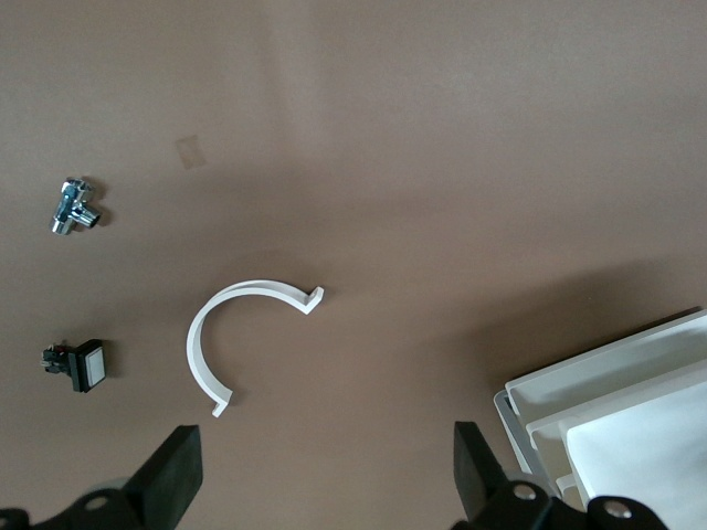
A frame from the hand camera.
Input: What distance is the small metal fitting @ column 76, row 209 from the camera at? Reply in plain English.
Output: Estimated at 424 mm.
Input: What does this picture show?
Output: A shiny metal fitting, a small black part with a pale face and a curved white piece lie on a plain brownish surface, with white open containers at the right and dark gripper fingers at the bottom.
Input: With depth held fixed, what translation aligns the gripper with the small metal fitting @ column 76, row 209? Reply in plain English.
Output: Translate 270 mm left and 99 mm up.
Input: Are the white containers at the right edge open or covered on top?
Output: They are open on top.
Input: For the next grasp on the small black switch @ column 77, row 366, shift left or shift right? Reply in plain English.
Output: Left, that's it.
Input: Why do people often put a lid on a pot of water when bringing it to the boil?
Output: A lid traps heat so the water boils sooner.
